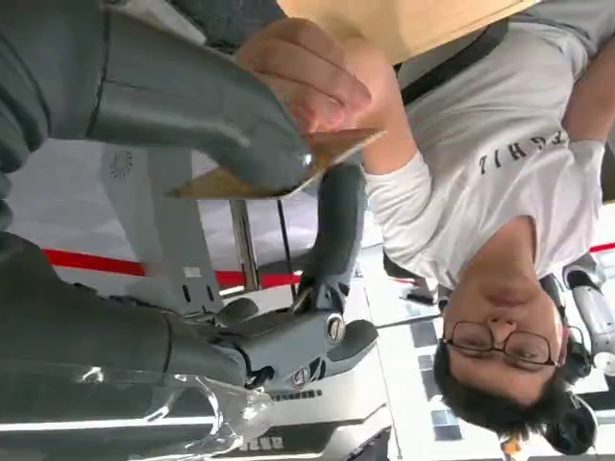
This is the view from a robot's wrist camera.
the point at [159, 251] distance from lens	116cm
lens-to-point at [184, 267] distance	120cm
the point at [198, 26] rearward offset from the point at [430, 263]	71cm
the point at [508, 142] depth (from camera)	72cm
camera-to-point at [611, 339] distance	140cm
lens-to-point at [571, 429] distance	147cm
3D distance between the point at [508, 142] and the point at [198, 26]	117cm
